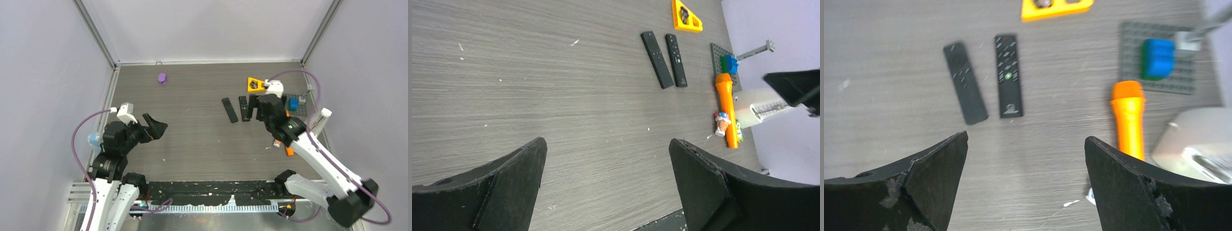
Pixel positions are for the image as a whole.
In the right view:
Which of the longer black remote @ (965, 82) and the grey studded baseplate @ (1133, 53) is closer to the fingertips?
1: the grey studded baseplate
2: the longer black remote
2: the longer black remote
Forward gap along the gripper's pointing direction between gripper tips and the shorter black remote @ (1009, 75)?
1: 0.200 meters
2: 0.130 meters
1: 0.200 meters
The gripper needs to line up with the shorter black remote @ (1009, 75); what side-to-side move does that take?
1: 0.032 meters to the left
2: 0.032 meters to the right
1: 0.032 meters to the left
